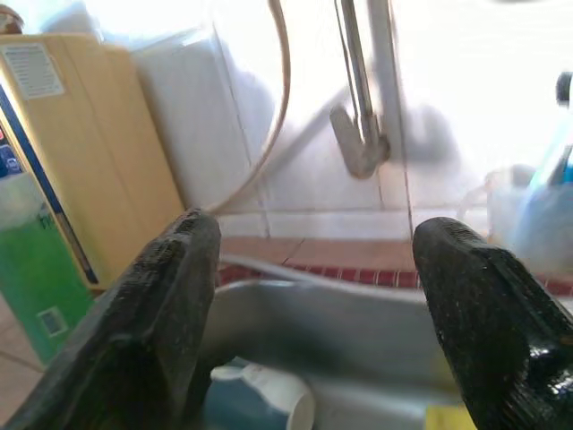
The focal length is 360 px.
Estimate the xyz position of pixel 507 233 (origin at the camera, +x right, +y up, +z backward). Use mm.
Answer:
(184, -18, -300)

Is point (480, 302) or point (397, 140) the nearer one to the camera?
point (480, 302)

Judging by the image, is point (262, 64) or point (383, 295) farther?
point (262, 64)

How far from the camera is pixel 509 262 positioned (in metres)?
0.070

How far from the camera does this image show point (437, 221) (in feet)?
0.315

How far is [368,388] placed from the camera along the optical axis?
1.285 ft

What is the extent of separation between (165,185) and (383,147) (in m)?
0.290

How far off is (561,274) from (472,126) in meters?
0.145

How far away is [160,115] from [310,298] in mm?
322

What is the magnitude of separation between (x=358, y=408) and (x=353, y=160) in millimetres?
269

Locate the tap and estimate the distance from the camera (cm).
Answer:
(358,133), 31.2 cm

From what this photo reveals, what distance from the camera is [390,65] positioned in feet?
1.128

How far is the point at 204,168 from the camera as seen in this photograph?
500 mm

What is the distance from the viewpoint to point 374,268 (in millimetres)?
370

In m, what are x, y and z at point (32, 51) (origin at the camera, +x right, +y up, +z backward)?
(-0.241, 0.152, -0.342)

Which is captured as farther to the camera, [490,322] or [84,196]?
[84,196]

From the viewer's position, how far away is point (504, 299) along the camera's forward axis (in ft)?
0.210

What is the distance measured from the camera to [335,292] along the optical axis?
36.2 centimetres

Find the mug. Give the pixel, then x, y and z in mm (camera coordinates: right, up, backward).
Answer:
[259, 402], at (-27, -187, -351)
